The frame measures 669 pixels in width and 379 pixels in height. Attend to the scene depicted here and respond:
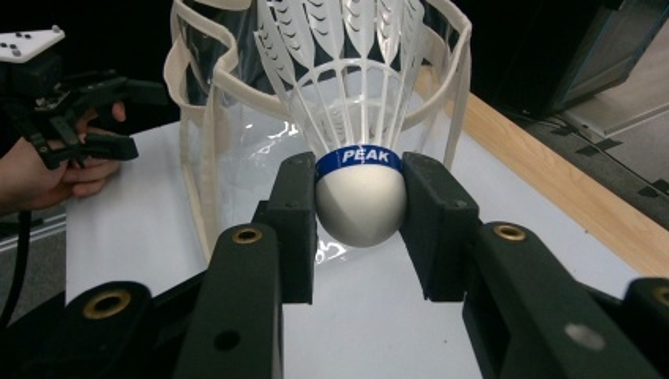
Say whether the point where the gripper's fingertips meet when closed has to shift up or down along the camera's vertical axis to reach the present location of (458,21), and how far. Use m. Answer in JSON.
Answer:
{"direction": "up", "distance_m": 0.121}

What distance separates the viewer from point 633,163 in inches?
54.58

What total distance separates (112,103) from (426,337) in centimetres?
40.4

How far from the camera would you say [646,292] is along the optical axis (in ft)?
0.20

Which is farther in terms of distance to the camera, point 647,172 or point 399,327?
point 647,172

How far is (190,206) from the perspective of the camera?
39.2 cm

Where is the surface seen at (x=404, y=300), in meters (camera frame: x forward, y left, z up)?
(0.317, -0.065, -0.103)

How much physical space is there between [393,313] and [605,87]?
6.414ft

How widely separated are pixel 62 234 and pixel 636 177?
2.17 metres

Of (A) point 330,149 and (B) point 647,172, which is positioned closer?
(A) point 330,149

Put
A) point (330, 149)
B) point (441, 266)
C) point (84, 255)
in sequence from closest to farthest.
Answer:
point (441, 266) < point (330, 149) < point (84, 255)

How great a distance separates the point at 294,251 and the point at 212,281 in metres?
0.02

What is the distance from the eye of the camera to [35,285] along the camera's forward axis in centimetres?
109.2

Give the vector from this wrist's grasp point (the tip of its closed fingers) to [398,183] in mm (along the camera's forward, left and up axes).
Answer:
(-13, -10, 8)

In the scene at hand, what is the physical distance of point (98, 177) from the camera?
1.288 feet

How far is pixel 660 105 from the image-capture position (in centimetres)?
165.0

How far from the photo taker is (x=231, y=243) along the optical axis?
71 mm

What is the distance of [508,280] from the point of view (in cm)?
6.1

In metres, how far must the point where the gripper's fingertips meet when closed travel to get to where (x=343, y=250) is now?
0.25

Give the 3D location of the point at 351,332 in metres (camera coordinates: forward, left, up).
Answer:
(0.299, -0.015, -0.125)

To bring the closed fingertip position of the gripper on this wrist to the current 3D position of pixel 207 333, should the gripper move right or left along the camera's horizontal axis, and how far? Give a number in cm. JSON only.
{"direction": "left", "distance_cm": 2.7}

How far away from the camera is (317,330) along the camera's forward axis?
0.987 feet

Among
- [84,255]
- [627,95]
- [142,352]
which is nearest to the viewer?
[142,352]

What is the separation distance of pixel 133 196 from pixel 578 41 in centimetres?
155.4

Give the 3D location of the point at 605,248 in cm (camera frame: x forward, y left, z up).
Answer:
(34.8, -27.8, -6.1)

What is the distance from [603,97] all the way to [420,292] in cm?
194.6

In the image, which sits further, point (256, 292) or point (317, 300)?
point (317, 300)
